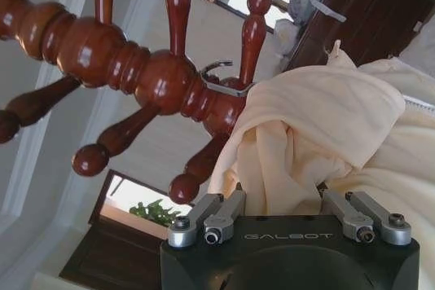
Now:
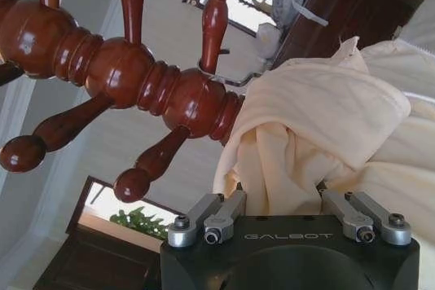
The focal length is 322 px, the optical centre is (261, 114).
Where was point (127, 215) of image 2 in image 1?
[146, 207]
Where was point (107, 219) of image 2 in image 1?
[126, 211]
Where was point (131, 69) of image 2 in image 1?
[176, 80]
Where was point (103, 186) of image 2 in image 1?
[122, 179]
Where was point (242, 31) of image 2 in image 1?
hidden
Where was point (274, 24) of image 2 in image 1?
[292, 20]
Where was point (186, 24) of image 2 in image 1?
[204, 20]
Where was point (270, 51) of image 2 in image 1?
[287, 47]
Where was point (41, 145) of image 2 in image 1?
[105, 152]
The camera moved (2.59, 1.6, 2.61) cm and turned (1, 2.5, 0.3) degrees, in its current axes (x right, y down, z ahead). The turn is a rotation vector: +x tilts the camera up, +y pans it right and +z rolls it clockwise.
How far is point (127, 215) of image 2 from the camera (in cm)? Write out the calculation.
Match in image 1: (146, 207)
Lens distortion: small
Corrected for the turn = (146, 207) rotated by (-1, -2.5, -0.3) degrees = (130, 215)
Disparity in x = 130 - 127 = 3 px, too small to triangulate
Estimated depth ≈ 425.0 cm
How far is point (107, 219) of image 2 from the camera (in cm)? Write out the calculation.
Match in image 1: (126, 211)
Lens distortion: small
Corrected for the turn = (126, 211) rotated by (-1, -2.5, -0.3) degrees = (109, 220)
Disparity in x = 109 - 107 = 2 px, too small to triangulate
Estimated depth ≈ 423.6 cm
